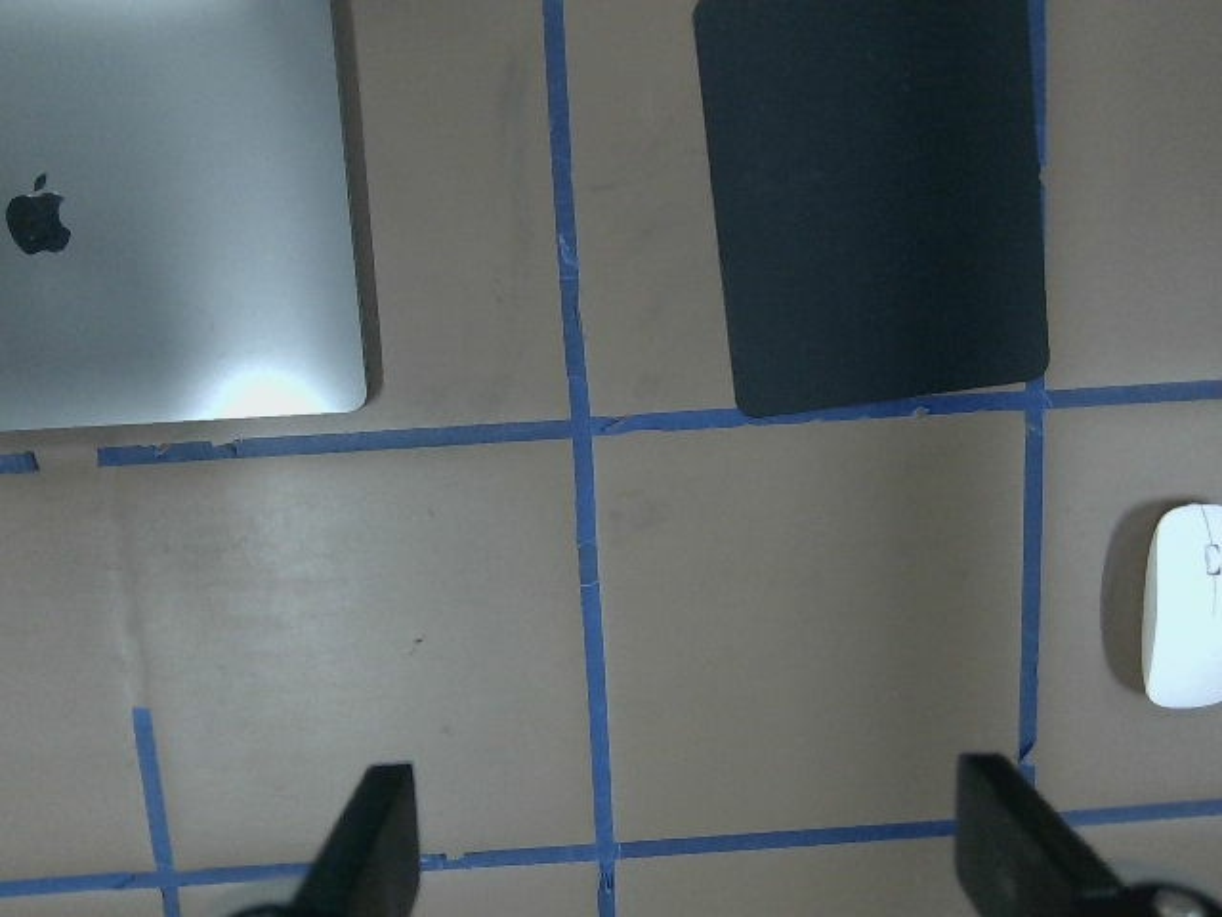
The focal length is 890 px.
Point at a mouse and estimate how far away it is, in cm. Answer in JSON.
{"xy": [1184, 604], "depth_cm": 46.8}
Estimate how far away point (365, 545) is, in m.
0.468
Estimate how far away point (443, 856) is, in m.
0.497
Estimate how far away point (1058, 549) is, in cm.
47.9
